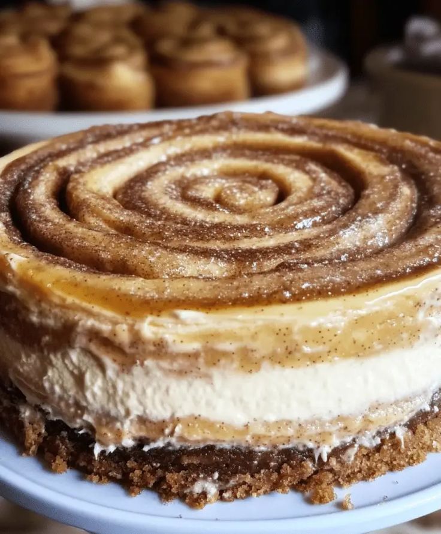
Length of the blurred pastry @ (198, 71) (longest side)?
0.073 metres
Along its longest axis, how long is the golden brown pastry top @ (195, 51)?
0.070 metres
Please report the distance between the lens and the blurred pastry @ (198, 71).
0.853 metres
